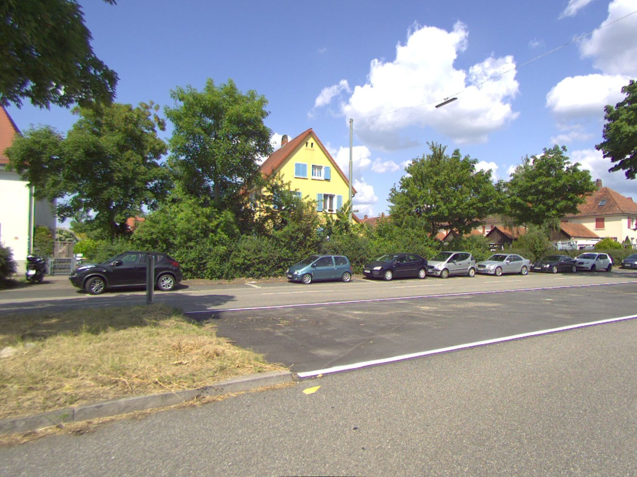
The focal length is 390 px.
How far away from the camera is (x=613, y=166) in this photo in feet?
79.4

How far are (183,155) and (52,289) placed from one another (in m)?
8.18

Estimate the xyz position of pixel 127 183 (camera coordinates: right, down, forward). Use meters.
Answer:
(-8.79, -2.45, 18.17)

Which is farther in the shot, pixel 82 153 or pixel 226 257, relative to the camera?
pixel 226 257

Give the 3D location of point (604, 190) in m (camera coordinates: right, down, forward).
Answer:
(41.11, -6.70, 55.87)

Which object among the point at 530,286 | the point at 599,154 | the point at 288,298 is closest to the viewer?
the point at 288,298

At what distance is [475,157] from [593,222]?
124 feet

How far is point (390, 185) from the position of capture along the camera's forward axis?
30531mm

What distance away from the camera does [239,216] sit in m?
22.5

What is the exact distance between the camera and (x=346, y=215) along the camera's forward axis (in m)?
26.3

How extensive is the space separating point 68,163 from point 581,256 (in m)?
36.2

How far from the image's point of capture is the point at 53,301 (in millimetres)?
11363

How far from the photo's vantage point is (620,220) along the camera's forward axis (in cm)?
5257

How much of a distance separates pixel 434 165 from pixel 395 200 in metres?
4.38

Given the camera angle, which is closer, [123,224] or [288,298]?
[288,298]

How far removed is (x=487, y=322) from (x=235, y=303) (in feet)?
20.0

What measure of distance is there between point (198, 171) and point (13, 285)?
31.6 ft

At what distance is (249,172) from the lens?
796 inches

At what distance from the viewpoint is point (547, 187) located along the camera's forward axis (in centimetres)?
3287

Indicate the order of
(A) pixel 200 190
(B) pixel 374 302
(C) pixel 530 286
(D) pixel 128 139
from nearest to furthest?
(B) pixel 374 302 → (C) pixel 530 286 → (D) pixel 128 139 → (A) pixel 200 190

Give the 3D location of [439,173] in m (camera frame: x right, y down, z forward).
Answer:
(8.32, -4.31, 26.87)

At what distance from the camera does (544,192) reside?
110 feet

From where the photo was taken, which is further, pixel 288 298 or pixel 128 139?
pixel 128 139
